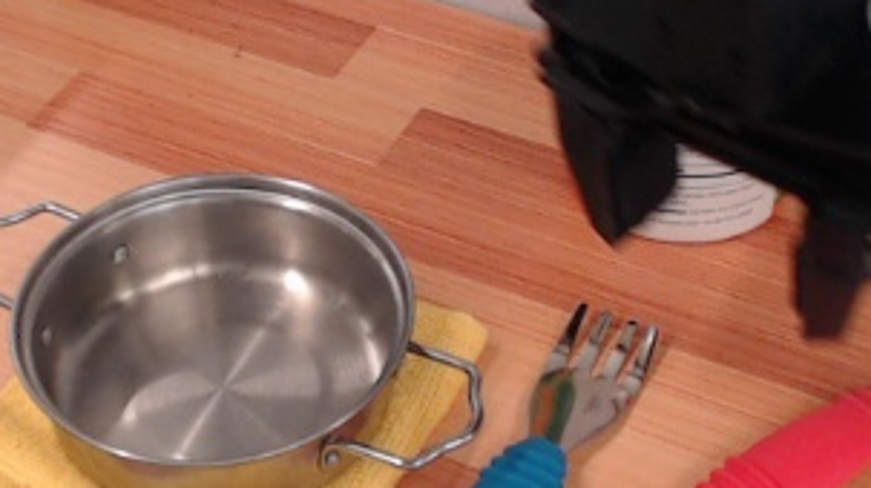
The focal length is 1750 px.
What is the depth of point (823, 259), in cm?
36.9
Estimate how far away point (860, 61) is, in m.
0.358
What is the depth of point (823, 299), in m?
0.380
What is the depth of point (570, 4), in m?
0.383
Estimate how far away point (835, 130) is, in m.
0.347
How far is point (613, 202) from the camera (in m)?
0.410
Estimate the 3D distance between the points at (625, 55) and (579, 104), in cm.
2.0
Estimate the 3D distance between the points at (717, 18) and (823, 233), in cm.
5.3
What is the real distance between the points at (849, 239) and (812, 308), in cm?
3.2
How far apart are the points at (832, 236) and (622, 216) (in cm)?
6.7
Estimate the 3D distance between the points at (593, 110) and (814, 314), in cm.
6.7
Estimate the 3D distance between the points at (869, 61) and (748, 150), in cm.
3.2
